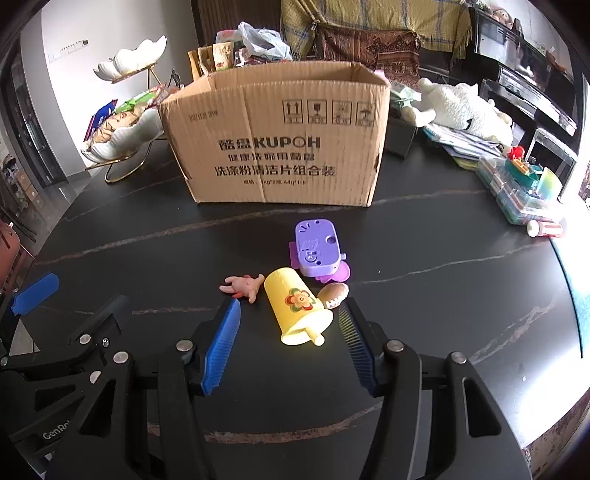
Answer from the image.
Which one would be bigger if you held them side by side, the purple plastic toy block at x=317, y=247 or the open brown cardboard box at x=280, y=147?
open brown cardboard box
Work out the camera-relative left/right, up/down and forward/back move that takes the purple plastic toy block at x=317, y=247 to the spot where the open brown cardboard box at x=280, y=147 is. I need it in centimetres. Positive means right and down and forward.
-3.5, -10.0, 1.0
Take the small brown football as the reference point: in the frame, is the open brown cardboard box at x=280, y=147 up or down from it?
up
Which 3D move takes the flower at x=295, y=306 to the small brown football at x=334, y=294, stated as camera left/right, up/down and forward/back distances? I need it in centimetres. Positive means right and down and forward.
3.3, -0.3, 2.4
